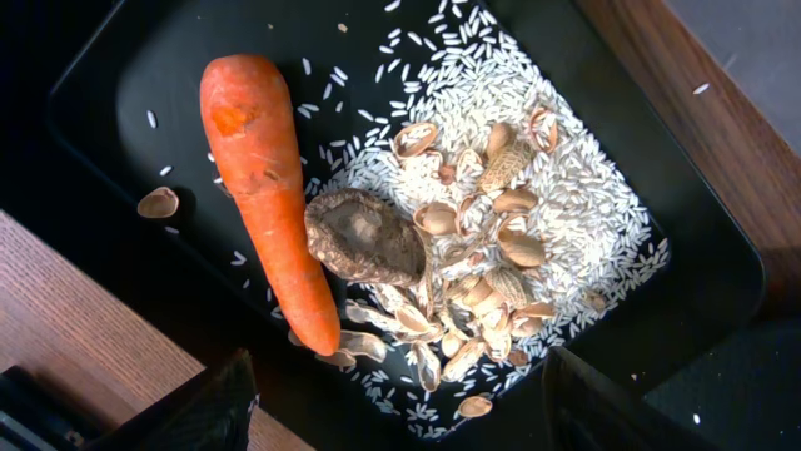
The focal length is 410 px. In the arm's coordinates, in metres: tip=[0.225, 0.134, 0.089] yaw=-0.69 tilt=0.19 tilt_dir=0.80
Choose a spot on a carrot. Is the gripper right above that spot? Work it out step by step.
Carrot: at (269, 188)
Spot straight below the gripper: (396, 262)
Offset right in the picture ~ -0.047 m
Offset up in the picture ~ 0.031 m
Picture right, in the arm's axes = (cos(yaw), sin(yaw)) = (cos(-0.69), sin(-0.69)) = (0.771, -0.637)
Picture up, in the arm's axes = (-sin(yaw), cos(yaw)) = (0.637, 0.771)
Move = offset right * picture right + offset up * picture up = -0.047 * (0.771, -0.637) + 0.031 * (0.637, 0.771) = (-0.016, 0.054) m
Target = tip + move = (0.225, 0.134) + (-0.016, 0.054) = (0.209, 0.188) m
Length of the move = sqrt((-0.016)**2 + 0.054**2) = 0.056 m
Lined up (within 0.02 m)? 0.056 >= 0.02, so no
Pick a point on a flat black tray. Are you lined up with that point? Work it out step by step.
Flat black tray: at (102, 75)
Spot straight below the gripper: (396, 262)
Offset right in the picture ~ -0.121 m
Offset up in the picture ~ 0.073 m
Picture right, in the arm's axes = (cos(yaw), sin(yaw)) = (cos(-0.69), sin(-0.69)) = (0.771, -0.637)
Picture up, in the arm's axes = (-sin(yaw), cos(yaw)) = (0.637, 0.771)
Move = offset right * picture right + offset up * picture up = -0.121 * (0.771, -0.637) + 0.073 * (0.637, 0.771) = (-0.047, 0.133) m
Target = tip + move = (0.225, 0.134) + (-0.047, 0.133) = (0.178, 0.267) m
Length of the move = sqrt((-0.047)**2 + 0.133**2) = 0.141 m
Lined up (within 0.02 m)? 0.141 >= 0.02, so no
